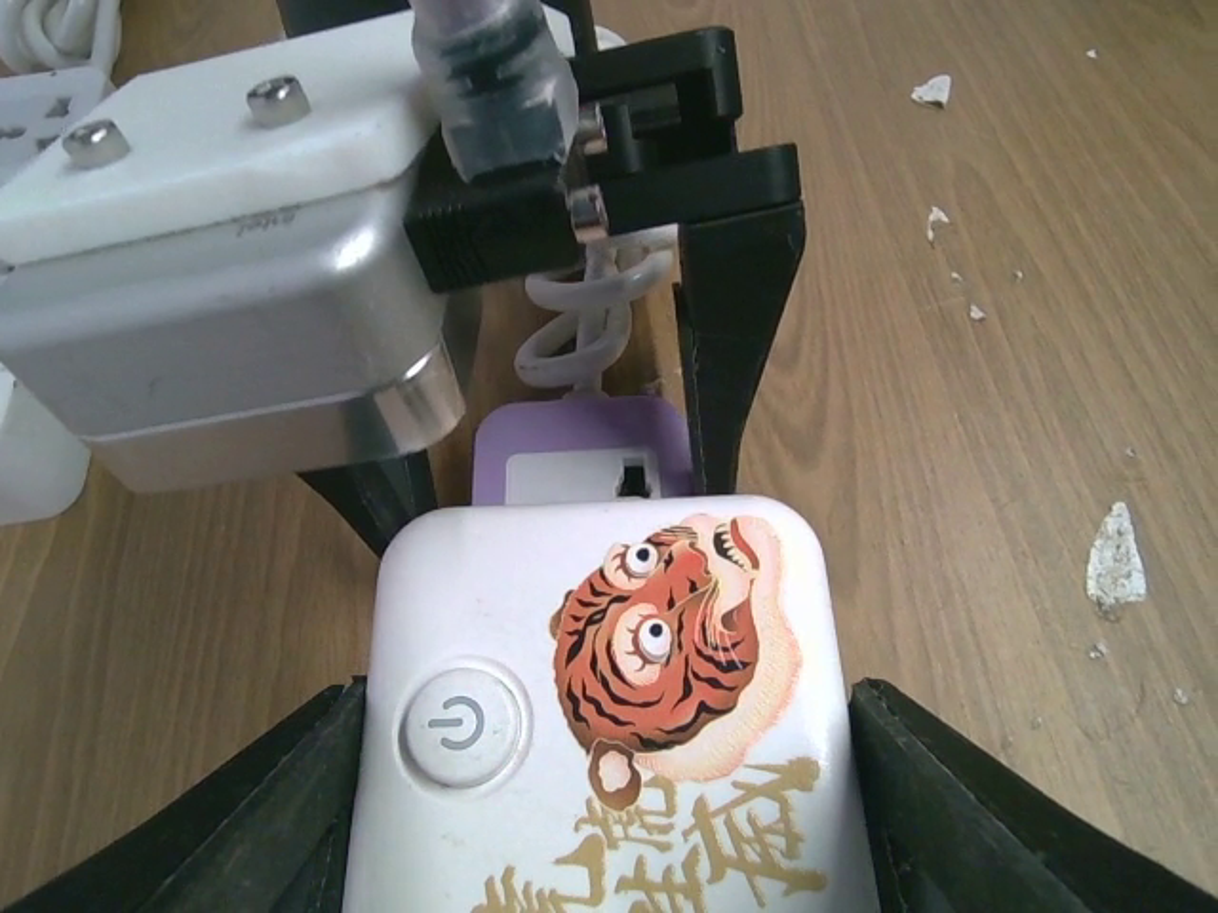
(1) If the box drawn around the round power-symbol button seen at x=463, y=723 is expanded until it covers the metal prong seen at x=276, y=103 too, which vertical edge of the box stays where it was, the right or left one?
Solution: Right
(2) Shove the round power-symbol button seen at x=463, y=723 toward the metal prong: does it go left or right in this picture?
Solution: Left
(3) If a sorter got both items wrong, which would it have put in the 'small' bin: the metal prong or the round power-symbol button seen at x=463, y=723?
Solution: The round power-symbol button
